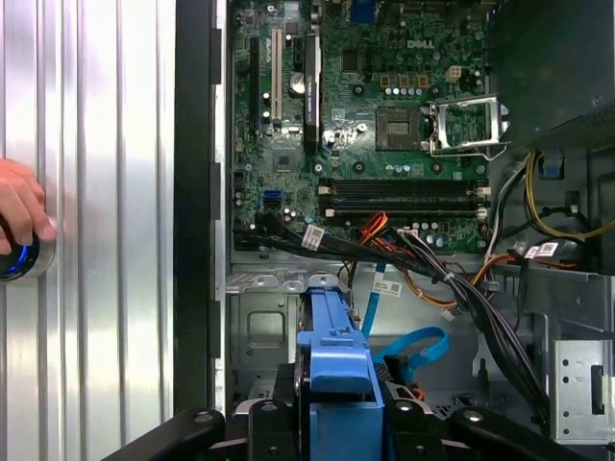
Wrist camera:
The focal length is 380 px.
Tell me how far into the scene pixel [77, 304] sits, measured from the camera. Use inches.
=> The depth is 14.9 in.
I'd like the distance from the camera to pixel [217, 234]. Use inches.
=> Depth: 8.3 in.
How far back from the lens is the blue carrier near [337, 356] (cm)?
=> Somewhere near 12.0 cm.
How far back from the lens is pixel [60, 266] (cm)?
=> The camera is 37.7 cm from pixel [60, 266].
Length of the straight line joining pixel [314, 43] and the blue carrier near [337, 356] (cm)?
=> Estimated: 25.9 cm.
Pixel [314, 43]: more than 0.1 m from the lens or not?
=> Yes
